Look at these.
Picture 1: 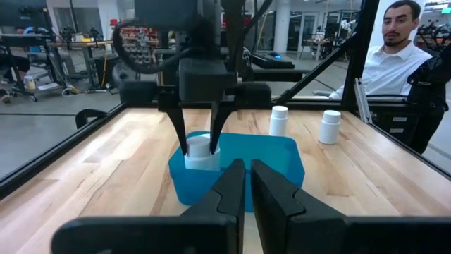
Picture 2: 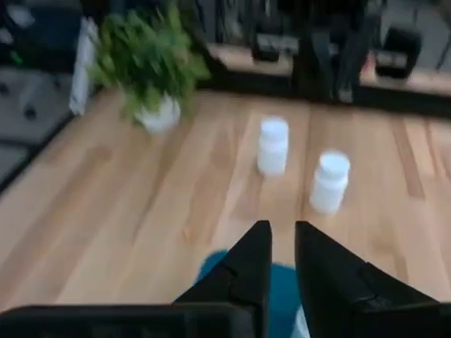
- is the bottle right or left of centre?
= right
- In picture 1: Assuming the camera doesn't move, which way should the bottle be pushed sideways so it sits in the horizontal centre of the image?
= left
